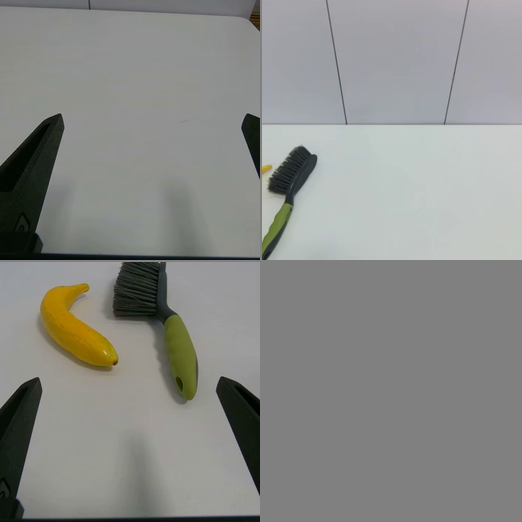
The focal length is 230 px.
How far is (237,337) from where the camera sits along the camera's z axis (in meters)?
0.30

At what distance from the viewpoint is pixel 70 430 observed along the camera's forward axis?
0.659 feet

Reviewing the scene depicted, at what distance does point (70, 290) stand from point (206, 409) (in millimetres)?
251

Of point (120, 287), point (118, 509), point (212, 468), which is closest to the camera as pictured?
point (118, 509)

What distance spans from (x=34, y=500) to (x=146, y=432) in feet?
0.33

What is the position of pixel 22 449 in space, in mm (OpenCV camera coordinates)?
(-43, 23, 90)

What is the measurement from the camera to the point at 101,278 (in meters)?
0.42

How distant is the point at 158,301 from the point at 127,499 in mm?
240

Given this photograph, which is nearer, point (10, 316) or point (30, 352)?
point (30, 352)

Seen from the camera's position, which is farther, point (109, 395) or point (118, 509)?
point (109, 395)

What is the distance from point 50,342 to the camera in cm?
28.8

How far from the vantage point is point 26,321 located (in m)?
0.32

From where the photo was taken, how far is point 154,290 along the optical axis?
31.4 cm

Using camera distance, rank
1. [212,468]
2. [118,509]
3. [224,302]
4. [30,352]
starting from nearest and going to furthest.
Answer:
[118,509] < [212,468] < [30,352] < [224,302]

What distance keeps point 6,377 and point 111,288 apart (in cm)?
24.5

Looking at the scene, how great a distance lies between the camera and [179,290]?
390 millimetres

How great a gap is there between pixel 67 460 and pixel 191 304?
0.964 ft

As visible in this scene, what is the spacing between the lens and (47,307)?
0.28 metres

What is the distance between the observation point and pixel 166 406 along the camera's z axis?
221 millimetres

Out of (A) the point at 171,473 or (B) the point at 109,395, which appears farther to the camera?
(B) the point at 109,395

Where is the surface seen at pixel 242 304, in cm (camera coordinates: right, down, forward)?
(16.7, -13.1, 35.9)

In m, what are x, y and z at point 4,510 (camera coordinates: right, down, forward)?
(-0.030, 0.029, 0.054)

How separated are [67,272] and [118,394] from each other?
1.122ft
